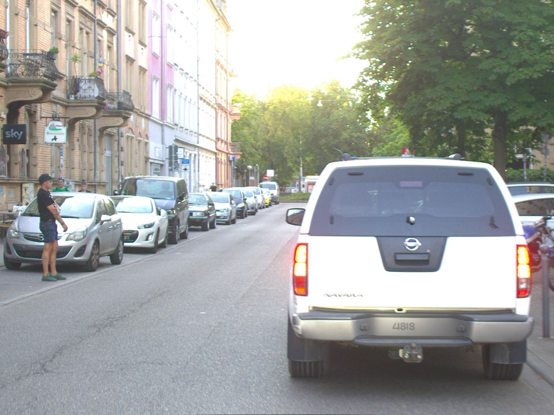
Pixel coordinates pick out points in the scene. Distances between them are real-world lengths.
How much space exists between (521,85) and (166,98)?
3849 centimetres

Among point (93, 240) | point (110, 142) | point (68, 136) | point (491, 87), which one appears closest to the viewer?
point (93, 240)

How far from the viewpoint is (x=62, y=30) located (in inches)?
1566

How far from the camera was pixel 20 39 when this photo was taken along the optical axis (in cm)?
3510

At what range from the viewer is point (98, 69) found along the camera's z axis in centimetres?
4630

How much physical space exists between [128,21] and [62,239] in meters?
33.3

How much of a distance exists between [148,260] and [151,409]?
17.5 metres

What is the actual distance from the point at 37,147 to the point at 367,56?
559 inches

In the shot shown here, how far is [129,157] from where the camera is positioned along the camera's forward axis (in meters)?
51.9

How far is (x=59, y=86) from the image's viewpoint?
3489 cm

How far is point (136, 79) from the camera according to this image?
2118 inches

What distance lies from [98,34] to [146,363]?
122 ft

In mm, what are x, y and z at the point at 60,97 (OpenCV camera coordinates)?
(-6419, -3246, 35165)

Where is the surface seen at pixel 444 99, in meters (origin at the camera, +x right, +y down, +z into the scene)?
(4.43, -2.84, 31.35)

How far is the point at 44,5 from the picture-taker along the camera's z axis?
37.4 meters

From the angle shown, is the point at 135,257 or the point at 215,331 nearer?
the point at 215,331

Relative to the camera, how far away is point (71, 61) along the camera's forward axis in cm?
4102

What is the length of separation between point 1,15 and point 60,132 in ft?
19.8

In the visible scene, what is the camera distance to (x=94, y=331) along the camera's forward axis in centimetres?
1244

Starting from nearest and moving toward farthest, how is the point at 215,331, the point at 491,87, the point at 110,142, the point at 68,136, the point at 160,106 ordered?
1. the point at 215,331
2. the point at 491,87
3. the point at 68,136
4. the point at 110,142
5. the point at 160,106

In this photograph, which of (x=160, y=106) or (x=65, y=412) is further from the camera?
(x=160, y=106)

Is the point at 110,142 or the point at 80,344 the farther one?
the point at 110,142

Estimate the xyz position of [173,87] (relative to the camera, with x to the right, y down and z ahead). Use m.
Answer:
(-5.71, -6.62, 65.66)
